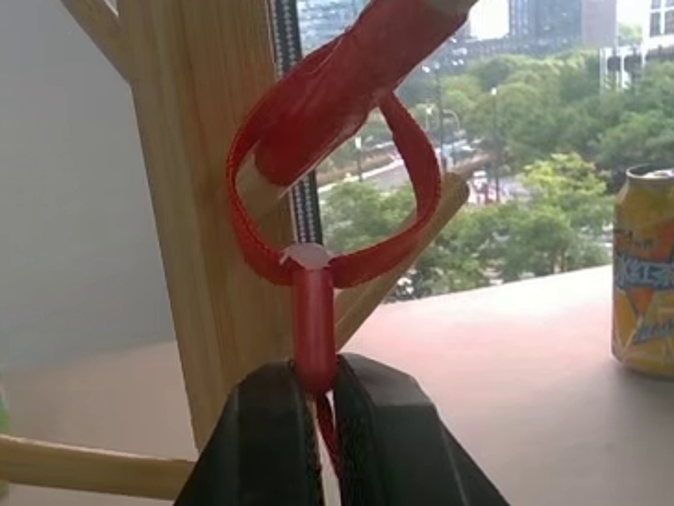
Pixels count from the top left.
### I need the depth offset of the point at (611, 423) relative to the red keychain seen at (306, 138), please. Answer in metres. Tell me briefly.
0.288 m.

### Camera-to-point at (289, 206) range in metres? Tell me briefly.
Looks like 0.144 m.

